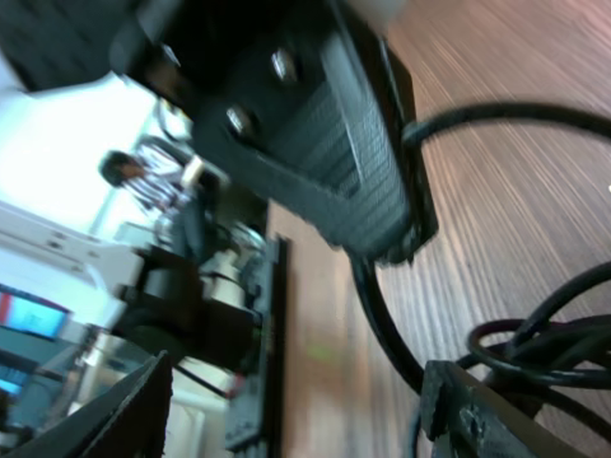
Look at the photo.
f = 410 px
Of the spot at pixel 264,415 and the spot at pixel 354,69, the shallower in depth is the spot at pixel 354,69.
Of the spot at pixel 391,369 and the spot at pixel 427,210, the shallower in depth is the spot at pixel 427,210.
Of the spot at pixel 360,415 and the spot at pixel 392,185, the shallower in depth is the spot at pixel 392,185.
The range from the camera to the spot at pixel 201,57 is 137 mm.
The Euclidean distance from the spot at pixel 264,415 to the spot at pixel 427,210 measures 323 mm.
